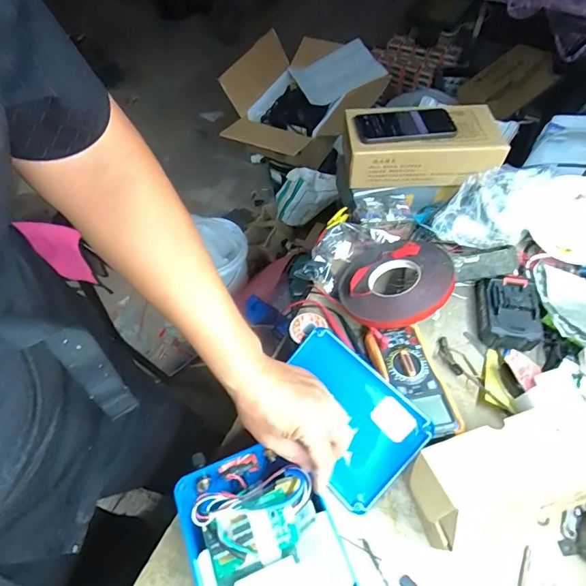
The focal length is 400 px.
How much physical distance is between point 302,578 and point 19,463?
287 mm

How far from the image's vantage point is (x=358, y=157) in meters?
0.656

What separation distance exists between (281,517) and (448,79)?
1.751 metres

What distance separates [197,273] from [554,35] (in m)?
1.376

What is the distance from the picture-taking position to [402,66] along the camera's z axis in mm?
1746

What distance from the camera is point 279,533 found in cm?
41.8

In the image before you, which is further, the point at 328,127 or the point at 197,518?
the point at 328,127

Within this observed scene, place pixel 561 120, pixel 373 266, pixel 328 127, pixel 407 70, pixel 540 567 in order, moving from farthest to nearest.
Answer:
pixel 407 70, pixel 328 127, pixel 561 120, pixel 373 266, pixel 540 567

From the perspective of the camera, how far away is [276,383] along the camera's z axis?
41.9cm

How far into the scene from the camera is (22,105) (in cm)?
23.9

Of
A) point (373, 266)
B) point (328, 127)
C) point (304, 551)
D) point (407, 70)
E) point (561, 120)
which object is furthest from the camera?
point (407, 70)

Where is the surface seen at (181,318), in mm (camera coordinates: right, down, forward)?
(-106, 24, 382)

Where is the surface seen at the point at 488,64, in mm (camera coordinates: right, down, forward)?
(699, -816, 1426)

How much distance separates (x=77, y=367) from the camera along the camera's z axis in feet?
1.176

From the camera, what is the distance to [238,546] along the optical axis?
0.407 m

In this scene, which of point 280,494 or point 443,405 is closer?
point 280,494

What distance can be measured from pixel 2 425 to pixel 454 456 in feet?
1.336

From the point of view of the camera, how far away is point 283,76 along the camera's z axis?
1529 mm

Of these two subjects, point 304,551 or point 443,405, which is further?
point 443,405

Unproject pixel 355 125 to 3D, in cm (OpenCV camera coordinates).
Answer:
(10.7, -28.8, 68.4)

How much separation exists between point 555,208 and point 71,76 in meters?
0.699

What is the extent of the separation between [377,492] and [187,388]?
946 millimetres

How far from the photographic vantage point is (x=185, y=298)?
375 mm
